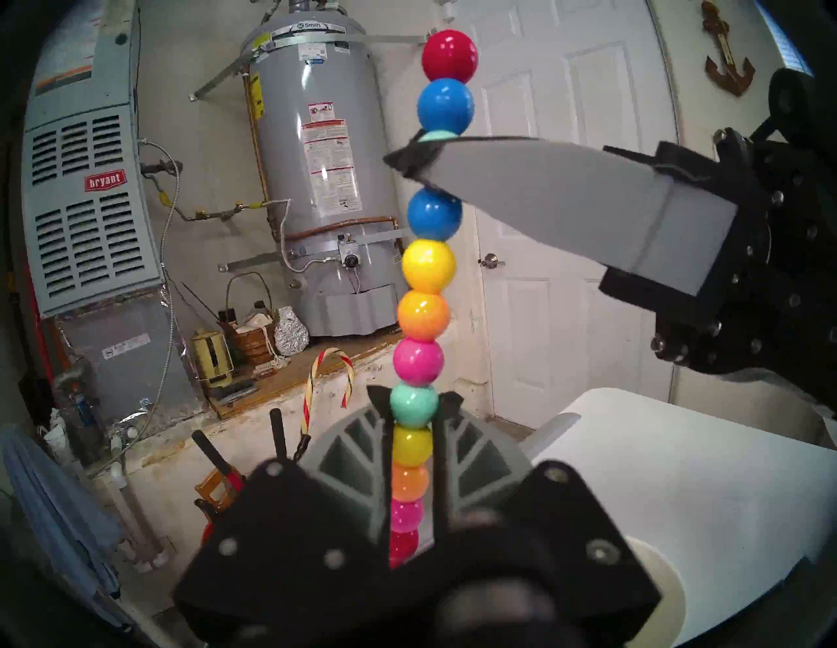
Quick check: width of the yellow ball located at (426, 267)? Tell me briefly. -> About 17 mm across.
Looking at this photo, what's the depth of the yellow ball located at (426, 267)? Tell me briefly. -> It's 94 mm away.
